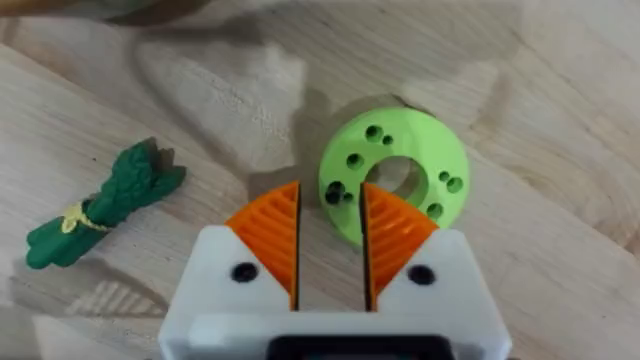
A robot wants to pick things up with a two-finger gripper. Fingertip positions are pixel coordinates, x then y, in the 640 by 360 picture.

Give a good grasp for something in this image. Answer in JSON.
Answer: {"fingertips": [[77, 177], [137, 232]]}

